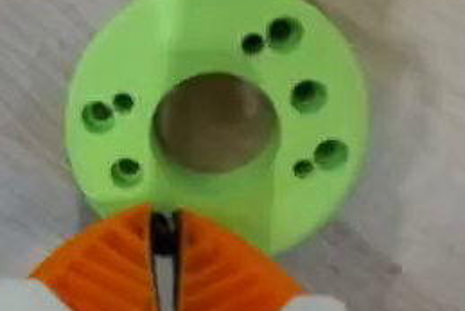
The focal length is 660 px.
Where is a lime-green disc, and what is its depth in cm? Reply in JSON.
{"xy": [225, 24], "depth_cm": 18.0}
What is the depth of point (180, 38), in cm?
18.3
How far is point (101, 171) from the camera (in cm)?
20.0
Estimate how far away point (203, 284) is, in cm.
16.9
